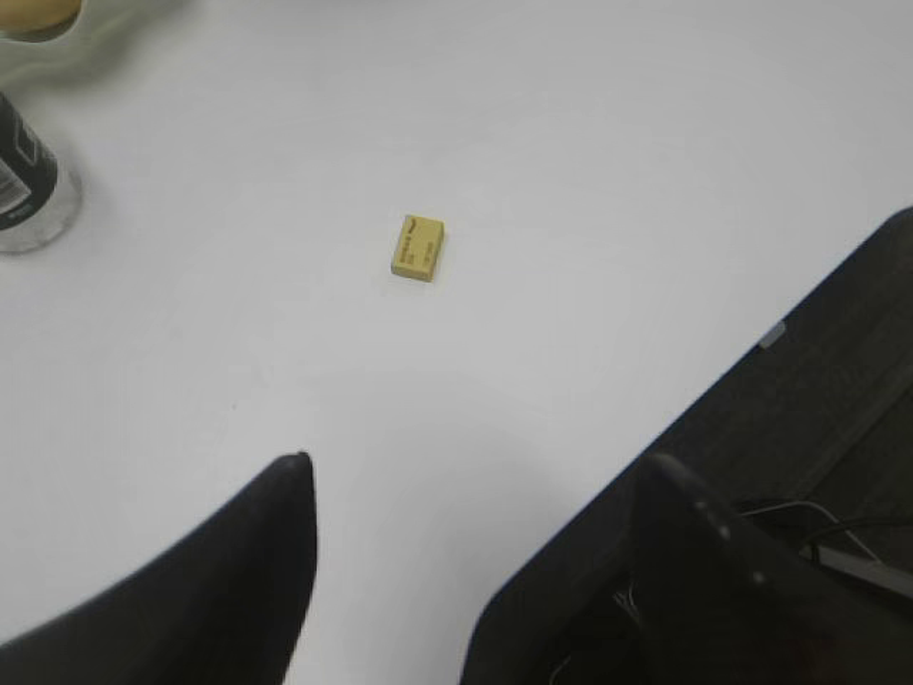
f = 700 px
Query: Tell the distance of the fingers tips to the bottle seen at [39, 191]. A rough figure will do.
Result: The separation between the fingertips and the bottle seen at [39, 191] measures 0.31 m.
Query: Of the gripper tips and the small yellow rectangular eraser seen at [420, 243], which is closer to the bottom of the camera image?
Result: The gripper tips are nearer the bottom of the camera image than the small yellow rectangular eraser seen at [420, 243].
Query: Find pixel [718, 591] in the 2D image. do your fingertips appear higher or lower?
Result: The fingertips are higher in the 2D image.
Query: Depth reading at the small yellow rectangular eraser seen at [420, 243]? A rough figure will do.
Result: The z-distance from the camera to the small yellow rectangular eraser seen at [420, 243] is 0.36 m.
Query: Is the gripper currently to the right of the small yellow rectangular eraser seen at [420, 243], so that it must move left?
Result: Yes.
